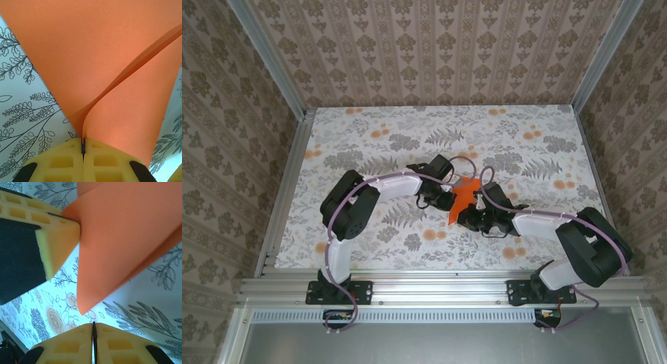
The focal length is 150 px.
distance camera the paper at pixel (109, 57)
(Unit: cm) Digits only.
9.2

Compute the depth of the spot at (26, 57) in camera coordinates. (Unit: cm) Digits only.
7.5

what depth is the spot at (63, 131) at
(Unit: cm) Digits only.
8.9

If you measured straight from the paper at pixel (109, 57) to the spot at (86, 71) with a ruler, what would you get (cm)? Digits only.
1.7

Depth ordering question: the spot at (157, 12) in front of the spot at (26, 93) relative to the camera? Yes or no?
No.

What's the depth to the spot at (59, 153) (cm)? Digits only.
7.1

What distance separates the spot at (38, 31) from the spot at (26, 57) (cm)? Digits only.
1.4

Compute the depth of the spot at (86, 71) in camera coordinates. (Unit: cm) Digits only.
8.8

